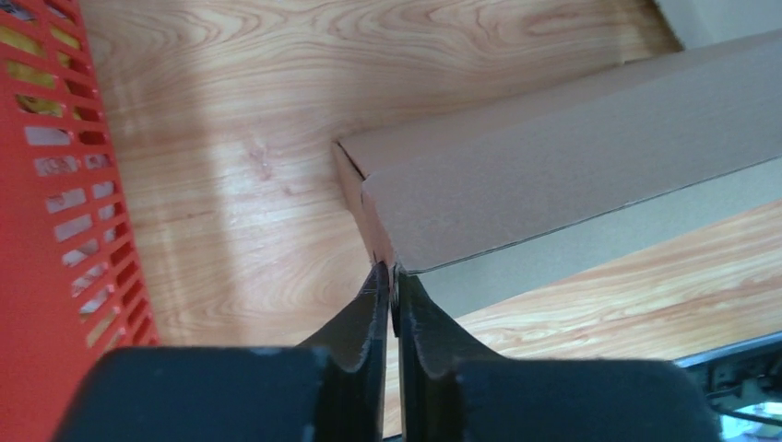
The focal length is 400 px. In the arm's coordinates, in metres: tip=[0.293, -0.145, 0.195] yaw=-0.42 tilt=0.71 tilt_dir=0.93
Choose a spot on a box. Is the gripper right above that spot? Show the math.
Box: at (506, 193)
Going straight down, the gripper lands at: (352, 200)
Offset right in the image ≈ 0.034 m
Offset up in the image ≈ 0.031 m
Image right, in the arm's axes = (cos(yaw), sin(yaw)) = (cos(-0.42), sin(-0.42)) = (0.913, -0.408)
Image up, in the arm's axes = (-sin(yaw), cos(yaw)) = (0.408, 0.913)
Move = offset right · image right + offset up · image up = 0.034 · (0.913, -0.408) + 0.031 · (0.408, 0.913) = (0.044, 0.014) m
New position = tip + move = (0.293, -0.145) + (0.044, 0.014) = (0.337, -0.131) m
Length of the move = √(0.044² + 0.014²) = 0.046 m
Lined up (within 0.02 m)? 0.046 ≥ 0.02, so no
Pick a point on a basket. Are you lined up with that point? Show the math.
Basket: at (74, 313)
Going straight down, the gripper lands at: (352, 200)
Offset right in the image ≈ -0.150 m
Offset up in the image ≈ -0.039 m
Image right, in the arm's axes = (cos(yaw), sin(yaw)) = (cos(-0.42), sin(-0.42)) = (0.913, -0.408)
Image up, in the arm's axes = (-sin(yaw), cos(yaw)) = (0.408, 0.913)
Move = offset right · image right + offset up · image up = -0.150 · (0.913, -0.408) + (-0.039) · (0.408, 0.913) = (-0.153, 0.026) m
New position = tip + move = (0.293, -0.145) + (-0.153, 0.026) = (0.140, -0.119) m
Length of the move = √((-0.153)² + 0.026²) = 0.155 m
Lined up (within 0.02 m)? 0.155 ≥ 0.02, so no
